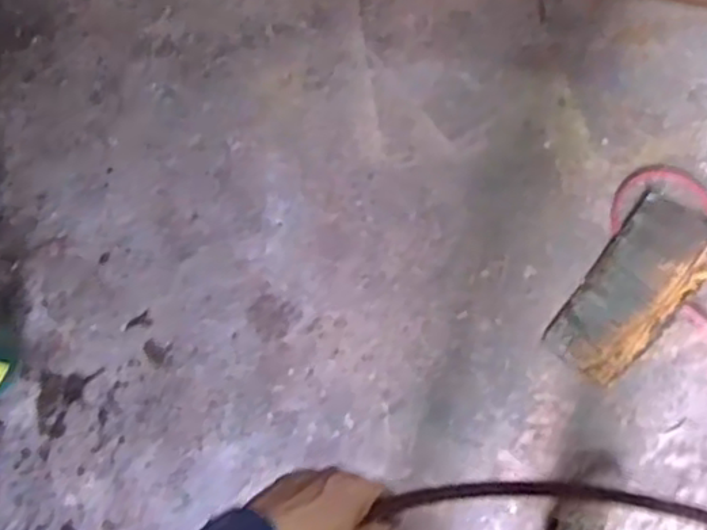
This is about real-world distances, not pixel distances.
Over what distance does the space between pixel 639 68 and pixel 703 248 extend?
16.09 inches

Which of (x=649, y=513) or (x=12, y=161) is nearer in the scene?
(x=649, y=513)

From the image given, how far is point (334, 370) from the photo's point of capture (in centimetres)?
151.2

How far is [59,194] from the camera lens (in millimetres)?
1621

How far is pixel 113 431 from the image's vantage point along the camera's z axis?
151.8cm

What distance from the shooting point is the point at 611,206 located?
1.522m

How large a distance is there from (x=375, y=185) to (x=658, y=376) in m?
0.637

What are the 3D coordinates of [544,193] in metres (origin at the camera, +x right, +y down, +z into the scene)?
(0.374, -0.141, 1.555)

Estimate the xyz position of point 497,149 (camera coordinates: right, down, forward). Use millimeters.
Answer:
(287, -230, 1582)

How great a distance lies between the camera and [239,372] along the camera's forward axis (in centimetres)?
153.4

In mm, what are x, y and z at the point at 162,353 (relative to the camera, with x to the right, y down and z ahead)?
(-359, 164, 1530)

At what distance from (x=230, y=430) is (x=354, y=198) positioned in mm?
498

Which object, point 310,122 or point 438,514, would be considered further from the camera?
point 310,122

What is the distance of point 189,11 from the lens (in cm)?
168.0

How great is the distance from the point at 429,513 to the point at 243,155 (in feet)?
2.513

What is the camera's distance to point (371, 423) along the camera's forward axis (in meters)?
1.480

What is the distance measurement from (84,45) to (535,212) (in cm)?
100.2

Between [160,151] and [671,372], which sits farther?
[160,151]

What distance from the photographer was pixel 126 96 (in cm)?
166.3

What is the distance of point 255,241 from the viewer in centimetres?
157.4

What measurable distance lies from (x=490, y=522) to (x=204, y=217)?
778 mm
